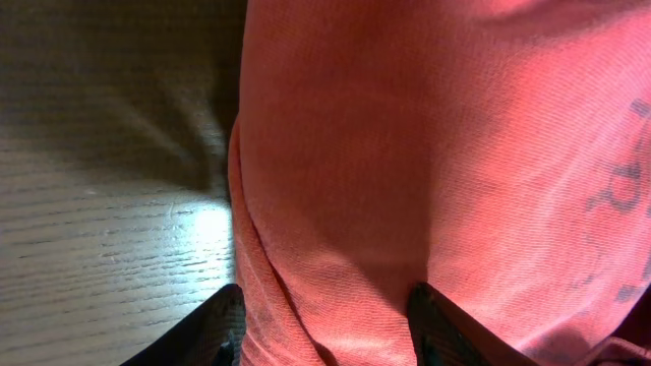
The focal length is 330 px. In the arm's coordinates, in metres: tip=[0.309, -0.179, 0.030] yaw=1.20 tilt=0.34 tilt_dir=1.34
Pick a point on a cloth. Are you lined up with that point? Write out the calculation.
Cloth: pixel (439, 142)
Going straight down, the gripper lands at: (324, 300)
Error right in the image ≈ 0.030 m
Error up in the image ≈ 0.045 m
Image right, in the arm's axes = (cos(yaw), sin(yaw)) = (cos(1.20), sin(1.20)) = (0.362, 0.932)
Image up, in the arm's axes = (-sin(yaw), cos(yaw)) = (-0.932, 0.362)
Move = error right * image right + error up * image up = 0.030 * (0.362, 0.932) + 0.045 * (-0.932, 0.362) = (-0.031, 0.044) m
New position = tip + move = (0.309, -0.179) + (-0.031, 0.044) = (0.278, -0.135) m
Distance to move = sqrt((-0.031)^2 + 0.044^2) = 0.054 m
Lined up (within 0.02 m)? 0.054 >= 0.02, so no
